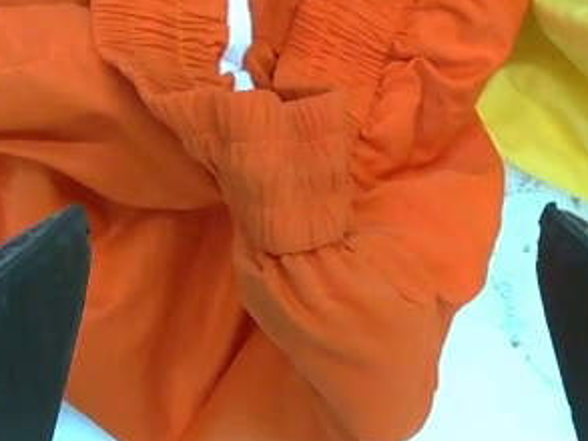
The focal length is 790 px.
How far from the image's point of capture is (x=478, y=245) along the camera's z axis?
1.093ft

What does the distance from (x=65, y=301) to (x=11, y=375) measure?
0.024 meters

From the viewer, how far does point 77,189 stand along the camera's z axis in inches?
12.18

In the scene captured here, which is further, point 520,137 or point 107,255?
point 520,137

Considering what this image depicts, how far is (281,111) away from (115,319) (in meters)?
0.134

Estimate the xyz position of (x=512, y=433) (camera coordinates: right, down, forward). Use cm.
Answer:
(12.6, 12.1, 46.1)

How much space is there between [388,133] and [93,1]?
13.9 centimetres

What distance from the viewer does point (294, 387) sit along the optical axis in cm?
28.5

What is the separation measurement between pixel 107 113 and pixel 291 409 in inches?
4.87

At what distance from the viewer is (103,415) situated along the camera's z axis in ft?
1.100

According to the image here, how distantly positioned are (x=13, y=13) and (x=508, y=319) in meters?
0.316

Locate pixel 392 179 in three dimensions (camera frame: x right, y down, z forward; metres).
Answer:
(0.045, -0.019, 0.356)

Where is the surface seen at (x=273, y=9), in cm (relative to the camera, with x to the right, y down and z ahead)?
(-0.9, -9.4, 33.9)

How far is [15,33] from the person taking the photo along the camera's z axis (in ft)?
0.854

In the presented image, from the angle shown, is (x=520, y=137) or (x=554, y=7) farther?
(x=520, y=137)

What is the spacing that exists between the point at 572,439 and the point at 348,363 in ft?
1.038

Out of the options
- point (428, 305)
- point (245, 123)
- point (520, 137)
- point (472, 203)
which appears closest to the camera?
point (245, 123)

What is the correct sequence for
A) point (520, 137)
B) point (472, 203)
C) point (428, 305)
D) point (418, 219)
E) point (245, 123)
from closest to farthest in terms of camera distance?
point (245, 123), point (428, 305), point (418, 219), point (472, 203), point (520, 137)

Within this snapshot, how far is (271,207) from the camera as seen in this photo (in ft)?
0.713

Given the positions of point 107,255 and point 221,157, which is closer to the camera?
point 221,157

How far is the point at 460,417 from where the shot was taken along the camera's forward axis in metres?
0.442

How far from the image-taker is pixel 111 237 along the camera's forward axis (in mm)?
324

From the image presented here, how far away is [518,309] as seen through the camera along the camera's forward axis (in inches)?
17.94
